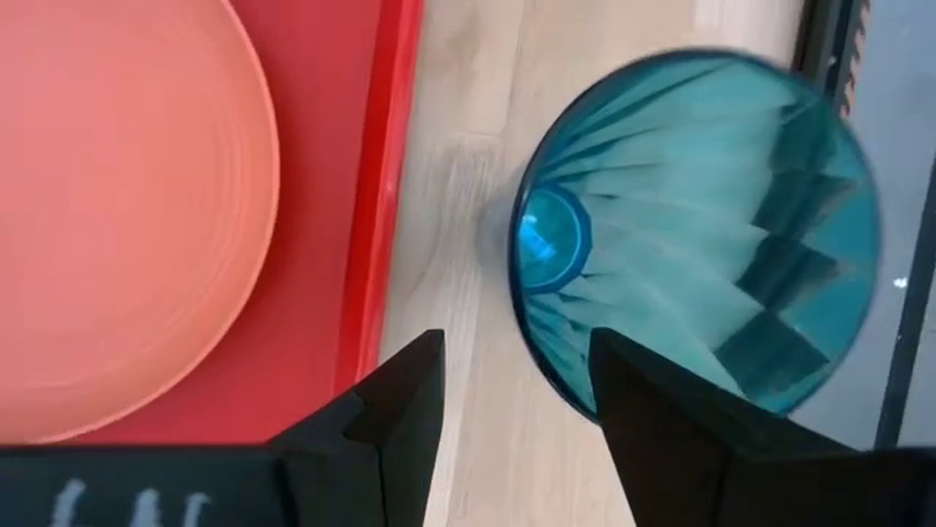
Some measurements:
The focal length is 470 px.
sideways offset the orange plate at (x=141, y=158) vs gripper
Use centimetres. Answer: Left 16.6 centimetres
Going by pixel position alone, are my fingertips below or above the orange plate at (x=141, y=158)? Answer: Below
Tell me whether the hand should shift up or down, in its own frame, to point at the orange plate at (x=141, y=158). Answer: Up
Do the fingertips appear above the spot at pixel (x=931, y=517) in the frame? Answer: Yes
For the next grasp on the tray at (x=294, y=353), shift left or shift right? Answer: Left
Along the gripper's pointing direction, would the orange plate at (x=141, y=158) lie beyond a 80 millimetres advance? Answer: Yes
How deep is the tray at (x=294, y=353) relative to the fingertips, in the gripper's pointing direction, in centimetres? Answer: 11.4 centimetres
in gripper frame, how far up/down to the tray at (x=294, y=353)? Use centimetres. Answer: Down 7.1 centimetres
